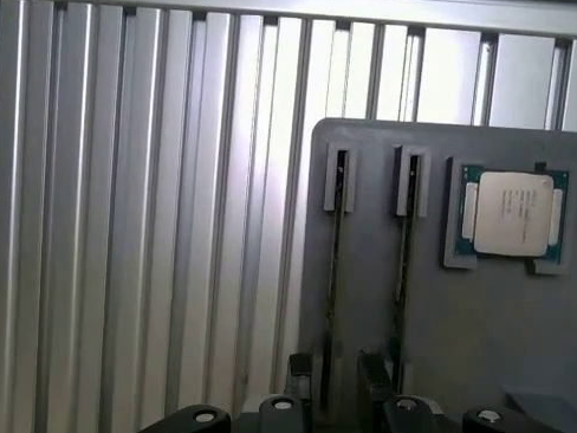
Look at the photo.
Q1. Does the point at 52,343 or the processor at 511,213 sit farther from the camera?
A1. the point at 52,343

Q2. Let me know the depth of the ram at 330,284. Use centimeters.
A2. 25.3 cm

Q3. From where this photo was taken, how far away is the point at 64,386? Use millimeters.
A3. 276 mm

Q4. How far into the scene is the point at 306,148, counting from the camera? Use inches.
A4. 10.3 in

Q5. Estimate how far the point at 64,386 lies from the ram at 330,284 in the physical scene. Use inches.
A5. 6.7 in

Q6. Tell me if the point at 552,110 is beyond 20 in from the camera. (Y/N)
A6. N

